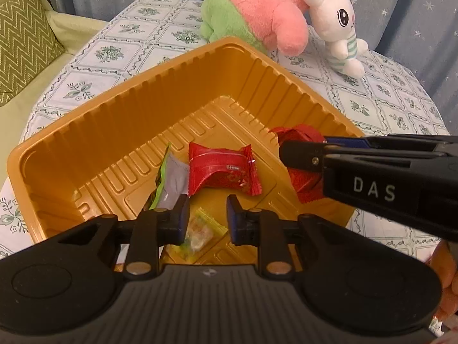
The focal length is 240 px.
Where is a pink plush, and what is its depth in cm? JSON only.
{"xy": [267, 1], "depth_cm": 27.6}
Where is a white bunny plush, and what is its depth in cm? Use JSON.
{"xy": [330, 8], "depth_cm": 29.0}
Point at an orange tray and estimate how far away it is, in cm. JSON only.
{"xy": [95, 162], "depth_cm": 20.6}
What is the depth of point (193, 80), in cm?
24.6
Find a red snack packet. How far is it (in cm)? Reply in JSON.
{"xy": [212, 167], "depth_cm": 19.8}
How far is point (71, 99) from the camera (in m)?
0.26
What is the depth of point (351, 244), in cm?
6.5
